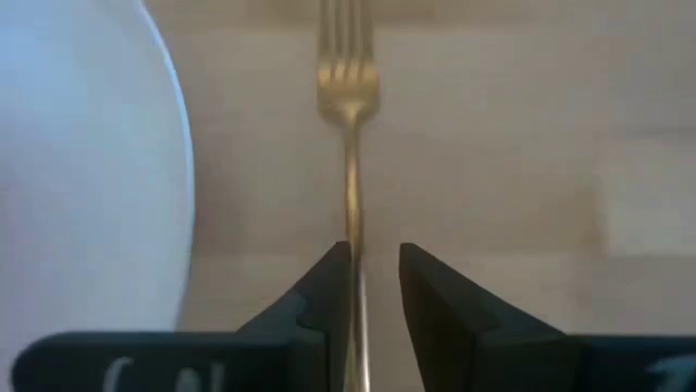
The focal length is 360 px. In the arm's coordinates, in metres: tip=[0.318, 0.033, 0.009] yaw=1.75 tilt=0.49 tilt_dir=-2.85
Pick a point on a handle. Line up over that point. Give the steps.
Handle: at (356, 219)
Where the gripper would land: (378, 253)
Offset right in the picture ≈ -0.008 m
Offset up in the picture ≈ 0.013 m
Picture right, in the arm's axes = (cos(yaw), sin(yaw)) = (cos(1.75), sin(1.75)) = (-0.178, 0.984)
Picture up, in the arm's axes = (-sin(yaw), cos(yaw)) = (-0.984, -0.178)
Move = offset right × picture right + offset up × picture up = -0.008 × (-0.178, 0.984) + 0.013 × (-0.984, -0.178) = (-0.011, -0.010) m
New position = tip + move = (0.318, 0.033) + (-0.011, -0.010) = (0.307, 0.023) m
Length of the move = √((-0.011)² + (-0.010)²) = 0.015 m
Lined up already (within 0.02 m)? 0.015 < 0.02, so yes
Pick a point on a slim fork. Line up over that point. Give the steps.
Slim fork: at (348, 76)
Where the gripper would land: (378, 253)
Offset right in the picture ≈ -0.012 m
Offset up in the picture ≈ 0.070 m
Picture right, in the arm's axes = (cos(yaw), sin(yaw)) = (cos(1.75), sin(1.75)) = (-0.178, 0.984)
Picture up, in the arm's axes = (-sin(yaw), cos(yaw)) = (-0.984, -0.178)
Move = offset right × picture right + offset up × picture up = -0.012 × (-0.178, 0.984) + 0.070 × (-0.984, -0.178) = (-0.067, -0.024) m
New position = tip + move = (0.318, 0.033) + (-0.067, -0.024) = (0.251, 0.009) m
Length of the move = √((-0.067)² + (-0.024)²) = 0.071 m
Lined up already (within 0.02 m)? 0.071 ≥ 0.02, so no
